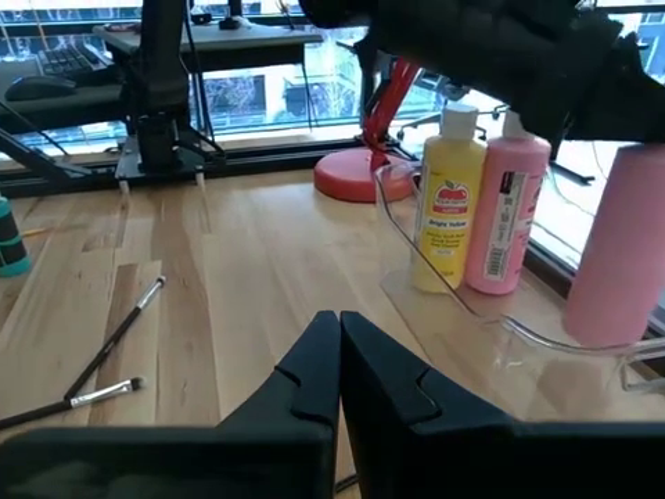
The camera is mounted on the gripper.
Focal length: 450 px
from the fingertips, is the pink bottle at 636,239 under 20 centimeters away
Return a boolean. false
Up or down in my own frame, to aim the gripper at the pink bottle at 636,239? down
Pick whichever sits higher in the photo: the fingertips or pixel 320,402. the fingertips
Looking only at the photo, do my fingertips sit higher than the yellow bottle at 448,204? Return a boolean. false
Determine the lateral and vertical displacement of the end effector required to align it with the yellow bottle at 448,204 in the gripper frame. 11.1 centimeters right; 4.0 centimeters down
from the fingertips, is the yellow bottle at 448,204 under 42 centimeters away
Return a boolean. true
